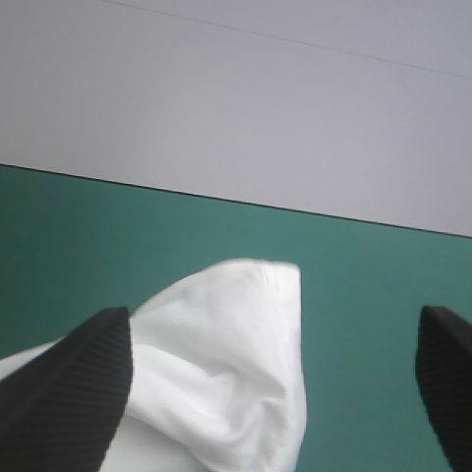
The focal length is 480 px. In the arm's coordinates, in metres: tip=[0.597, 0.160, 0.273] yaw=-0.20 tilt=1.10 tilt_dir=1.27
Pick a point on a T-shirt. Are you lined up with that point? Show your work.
T-shirt: at (222, 365)
Where the gripper would land if lowered vertically: below the image
Error right in the image ~ 0.006 m
Error up in the image ~ 0.060 m
Image right, in the arm's axes = (cos(yaw), sin(yaw)) = (cos(-0.20), sin(-0.20)) = (0.980, -0.199)
Image up, in the arm's axes = (-sin(yaw), cos(yaw)) = (0.199, 0.980)
Move = error right * image right + error up * image up = 0.006 * (0.980, -0.199) + 0.060 * (0.199, 0.980) = (0.018, 0.058) m
Target = tip + move = (0.597, 0.160) + (0.018, 0.058) = (0.615, 0.218) m
Length of the move = sqrt(0.018**2 + 0.058**2) = 0.061 m
Lined up (within 0.02 m)? 0.061 >= 0.02, so no
